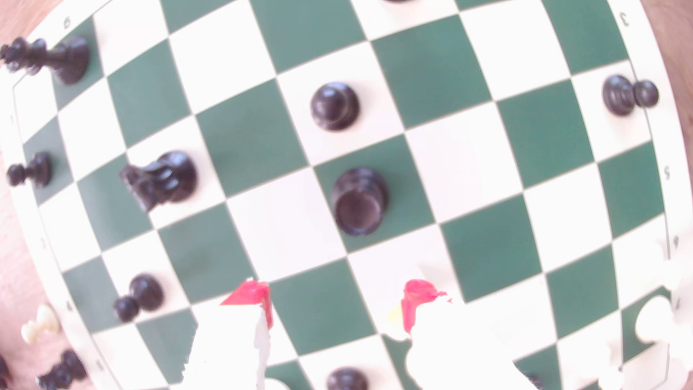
**Not the pixel distance, the real one: how far is point column 647, row 243 from point column 453, row 48?
(1) 12.9 centimeters (2) 21.5 centimeters**
(1) 12.9 centimeters

**Not the pixel distance, the real one: how far is point column 173, row 54 from point column 292, row 252?
(1) 9.6 centimeters (2) 5.8 centimeters**
(1) 9.6 centimeters

**Not the pixel distance, the real one: how far is point column 73, row 105 from point column 107, row 119?
(1) 3.9 centimeters (2) 2.5 centimeters**
(2) 2.5 centimeters

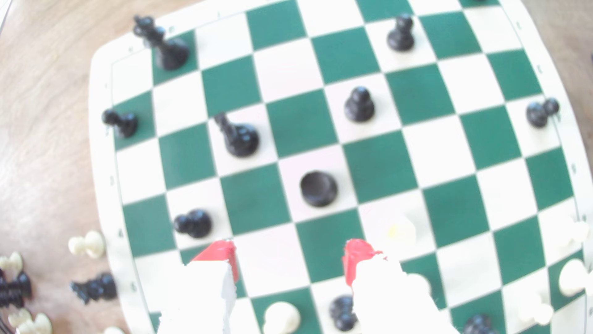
**Not the pixel distance, the real one: how far is point column 259, row 152 from point column 212, row 74?
(1) 6.3 centimeters (2) 13.4 centimeters**
(1) 6.3 centimeters

**Not the pixel distance, the real one: how far is point column 387, row 51 from point column 496, row 302?
(1) 17.2 centimeters (2) 37.7 centimeters (3) 7.9 centimeters (4) 3.6 centimeters**
(1) 17.2 centimeters

**Not the pixel distance, the real one: how far is point column 415, row 208 from point column 73, row 125?
(1) 8.9 centimeters (2) 25.6 centimeters (3) 15.1 centimeters**
(2) 25.6 centimeters

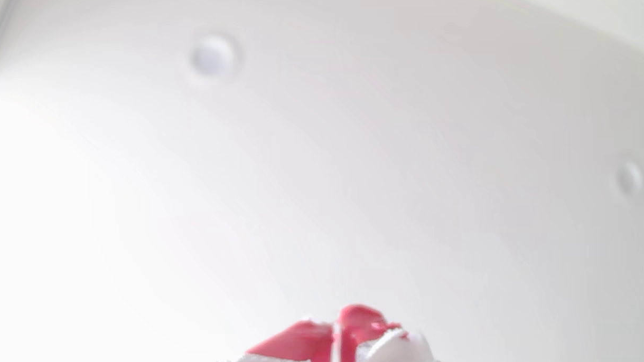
**Not the pixel distance, the real one: how far is point column 422, row 235 from point column 191, row 21?
(1) 109.9 centimeters (2) 25.1 centimeters (3) 12.0 centimeters (4) 52.5 centimeters**
(2) 25.1 centimeters

**Not the pixel distance, the real one: how far is point column 366, row 257 from point column 157, row 56?
(1) 36.9 centimeters (2) 97.0 centimeters (3) 22.8 centimeters (4) 59.8 centimeters**
(3) 22.8 centimeters

**Not the pixel distance, the real one: how far is point column 250, row 82 from point column 285, row 27?
(1) 5.5 centimeters (2) 34.0 centimeters (3) 18.5 centimeters (4) 10.0 centimeters**
(1) 5.5 centimeters

